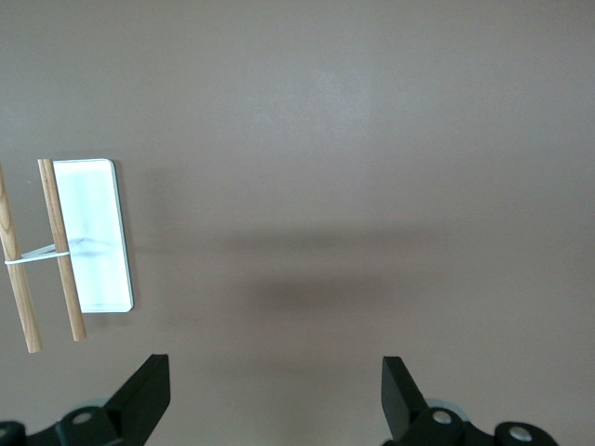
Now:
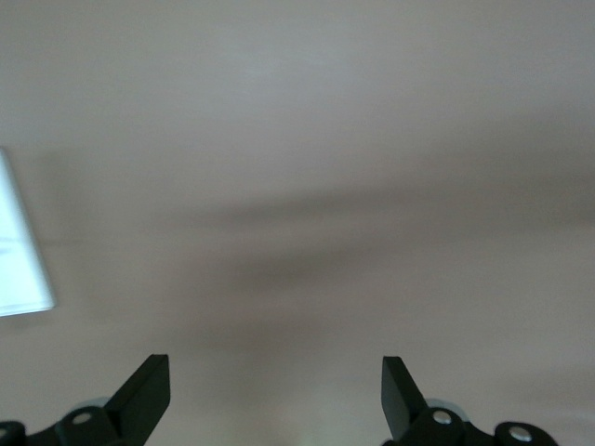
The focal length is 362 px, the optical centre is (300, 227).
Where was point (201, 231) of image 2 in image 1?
[278, 253]
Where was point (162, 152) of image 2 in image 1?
[252, 177]
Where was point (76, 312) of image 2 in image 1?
[151, 317]
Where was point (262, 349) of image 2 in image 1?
[320, 373]
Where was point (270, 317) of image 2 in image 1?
[331, 342]
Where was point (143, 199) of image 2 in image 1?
[229, 217]
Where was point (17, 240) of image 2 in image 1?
[111, 244]
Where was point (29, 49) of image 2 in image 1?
[153, 80]
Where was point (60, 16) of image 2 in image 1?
[184, 54]
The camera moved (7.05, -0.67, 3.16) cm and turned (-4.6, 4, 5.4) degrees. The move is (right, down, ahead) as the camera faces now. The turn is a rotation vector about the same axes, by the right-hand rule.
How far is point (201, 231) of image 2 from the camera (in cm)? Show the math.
Match in image 1: (278, 253)
Lens distortion: small
Without the rotation = (278, 253) rotated by (4.6, -4, -5.4) degrees = (254, 227)
Disparity in x = 254 - 201 = 53 px
Pixels from centre = 254 - 300 = -46 px
Depth = (focal length * move right - pixels from centre * move ahead) / disparity = (362 * 7.05 - (-46) * 3.16) / 53 = (2552.1 - (-145.36)) / 53 = 2697.46 / 53 = 50.9 cm
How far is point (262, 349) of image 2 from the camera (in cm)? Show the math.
Match in image 1: (320, 373)
Lens distortion: small
Without the rotation = (320, 373) rotated by (4.6, -4, -5.4) degrees = (306, 339)
Disparity in x = 306 - 262 = 44 px
Pixels from centre = 306 - 300 = 6 px
Depth = (focal length * move right - pixels from centre * move ahead) / disparity = (362 * 7.05 - 6 * 3.16) / 44 = (2552.1 - 18.96) / 44 = 2533.14 / 44 = 57.6 cm
